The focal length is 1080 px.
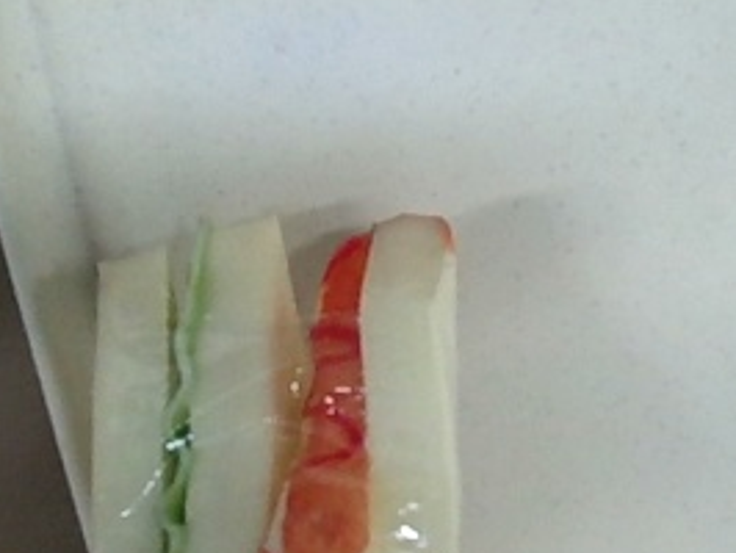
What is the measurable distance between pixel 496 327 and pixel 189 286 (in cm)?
6.7

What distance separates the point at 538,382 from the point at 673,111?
52 millimetres

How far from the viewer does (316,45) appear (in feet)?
0.597

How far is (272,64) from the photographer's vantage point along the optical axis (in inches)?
7.19

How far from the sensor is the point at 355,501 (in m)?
0.124

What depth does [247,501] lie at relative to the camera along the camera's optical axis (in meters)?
0.125

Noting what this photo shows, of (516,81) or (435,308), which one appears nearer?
(435,308)

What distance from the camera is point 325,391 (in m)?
0.132

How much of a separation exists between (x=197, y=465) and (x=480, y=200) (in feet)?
0.260

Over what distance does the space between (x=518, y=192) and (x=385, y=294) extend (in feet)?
0.180

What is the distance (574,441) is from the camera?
0.195 metres

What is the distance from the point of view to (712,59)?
0.182m

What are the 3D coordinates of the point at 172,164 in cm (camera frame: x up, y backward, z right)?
(1.8, -18.6, -3.2)

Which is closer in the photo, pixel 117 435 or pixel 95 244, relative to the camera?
pixel 117 435

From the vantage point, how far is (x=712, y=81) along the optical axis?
18.3 cm

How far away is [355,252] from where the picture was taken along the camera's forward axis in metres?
0.146

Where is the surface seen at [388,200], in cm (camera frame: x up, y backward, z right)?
(1.2, -18.7, 0.4)

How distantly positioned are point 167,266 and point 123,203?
45mm

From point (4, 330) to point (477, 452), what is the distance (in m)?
0.088

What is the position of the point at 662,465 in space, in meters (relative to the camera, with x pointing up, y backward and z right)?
(-0.036, -0.196, 0.055)
